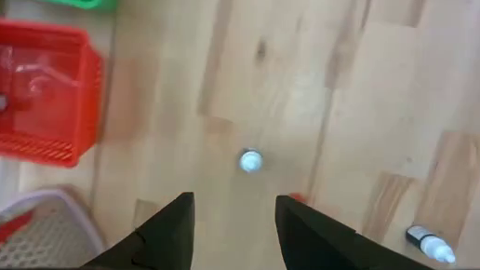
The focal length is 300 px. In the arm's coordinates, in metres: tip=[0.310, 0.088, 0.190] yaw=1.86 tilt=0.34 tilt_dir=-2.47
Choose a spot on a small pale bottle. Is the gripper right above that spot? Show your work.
Small pale bottle: at (250, 160)
Spot straight below the gripper: (244, 171)
Error right in the image ≈ 0.006 m
Error up in the image ≈ 0.009 m
Image right, in the arm's axes = (cos(yaw), sin(yaw)) = (cos(1.86), sin(1.86)) = (-0.285, 0.958)
Image up, in the arm's axes = (-sin(yaw), cos(yaw)) = (-0.958, -0.285)
Move = error right × image right + error up × image up = 0.006 × (-0.285, 0.958) + 0.009 × (-0.958, -0.285) = (-0.010, 0.003) m
New position = tip + move = (0.310, 0.088) + (-0.010, 0.003) = (0.300, 0.091) m
Length of the move = √((-0.010)² + 0.003²) = 0.010 m
Lined up (within 0.02 m)? 0.010 < 0.02, so yes
